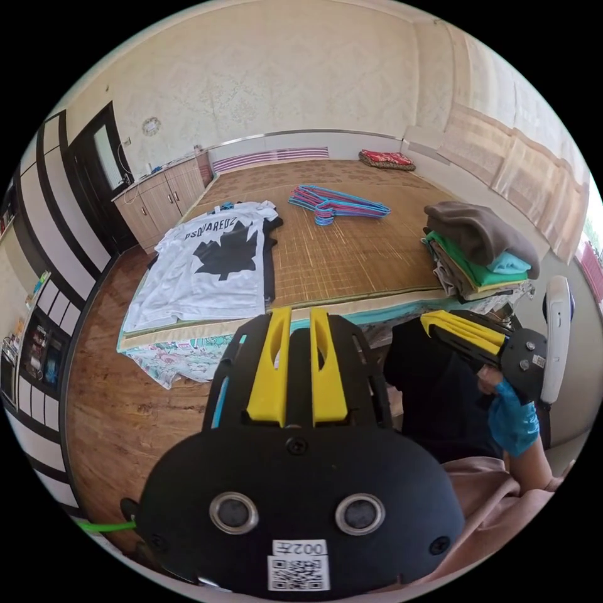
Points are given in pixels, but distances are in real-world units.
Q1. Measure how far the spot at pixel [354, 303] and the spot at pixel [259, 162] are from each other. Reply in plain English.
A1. Just about 78.5 inches.

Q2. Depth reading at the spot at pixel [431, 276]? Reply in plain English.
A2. The depth is 19.6 inches.

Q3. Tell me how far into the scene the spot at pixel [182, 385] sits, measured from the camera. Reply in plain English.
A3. Approximately 33.3 inches.

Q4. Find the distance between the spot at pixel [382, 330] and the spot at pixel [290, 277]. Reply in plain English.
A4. Best guess: 12.7 inches.

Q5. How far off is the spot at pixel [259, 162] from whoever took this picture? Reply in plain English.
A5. I'd estimate 59.8 inches.

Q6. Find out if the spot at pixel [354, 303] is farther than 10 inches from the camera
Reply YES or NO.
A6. YES.

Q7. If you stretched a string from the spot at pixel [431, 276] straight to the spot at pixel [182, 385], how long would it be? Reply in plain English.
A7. Close to 52.4 inches.

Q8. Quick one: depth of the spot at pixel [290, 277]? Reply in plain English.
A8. It's roughly 19.7 inches from the lens.

